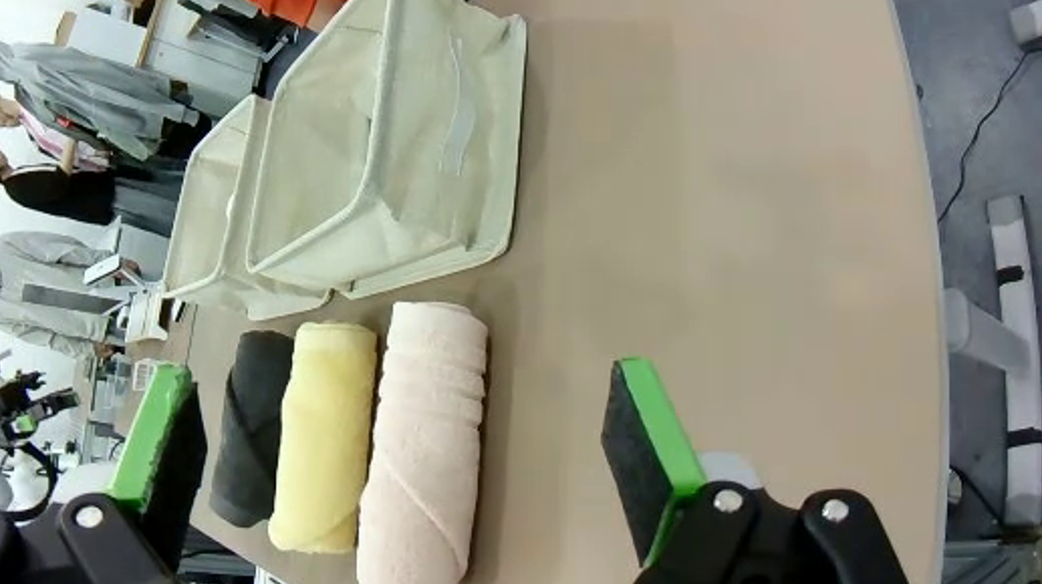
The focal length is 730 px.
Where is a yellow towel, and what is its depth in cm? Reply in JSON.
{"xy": [333, 357], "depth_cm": 63.9}
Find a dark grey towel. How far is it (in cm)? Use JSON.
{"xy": [263, 365], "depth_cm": 78.6}
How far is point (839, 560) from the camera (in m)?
0.078
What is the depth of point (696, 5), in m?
0.444
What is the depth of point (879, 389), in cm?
27.9
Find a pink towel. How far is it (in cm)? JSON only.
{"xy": [424, 476], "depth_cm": 46.7}
